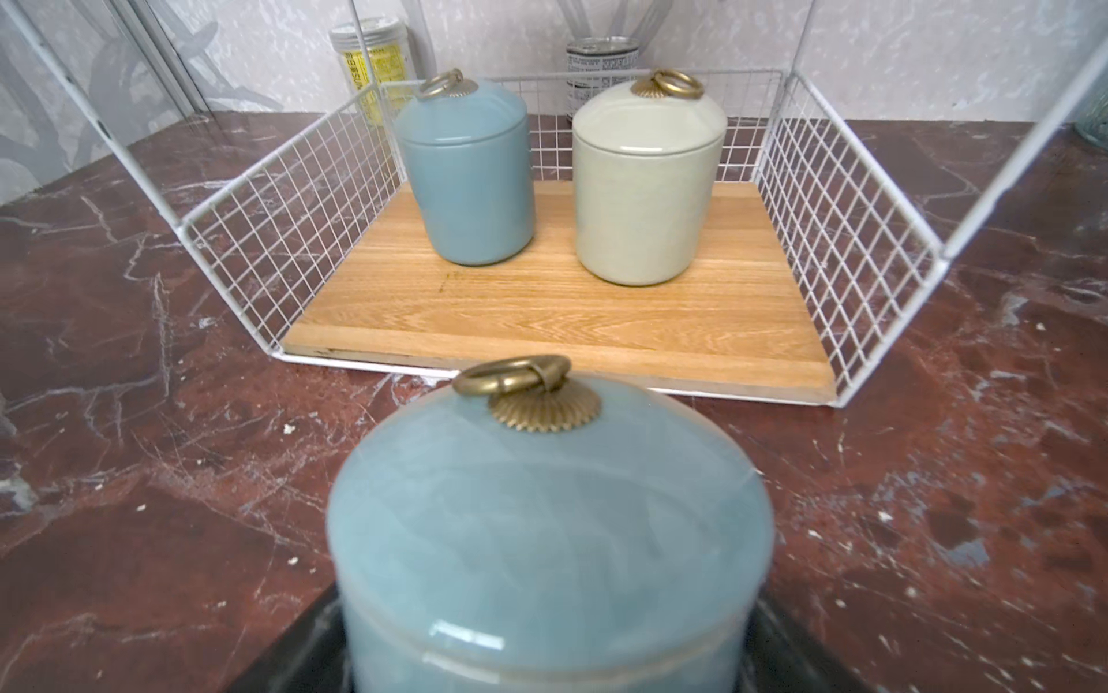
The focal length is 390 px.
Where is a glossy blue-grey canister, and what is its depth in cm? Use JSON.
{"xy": [463, 138], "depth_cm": 19.9}
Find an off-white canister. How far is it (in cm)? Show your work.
Location: (648, 131)
Opposite edges: (573, 177), (714, 177)
Span in pixels = 714 - 573 = 141 px
True span: about 7.0 cm
Distance = focal length * true span / span in pixels = 390 * 7.0 / 141 = 19.4 cm
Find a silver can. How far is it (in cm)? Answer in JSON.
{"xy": [594, 53], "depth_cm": 38.1}
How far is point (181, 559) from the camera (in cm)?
16.2
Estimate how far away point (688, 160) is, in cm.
17.8
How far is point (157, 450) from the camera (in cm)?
19.8
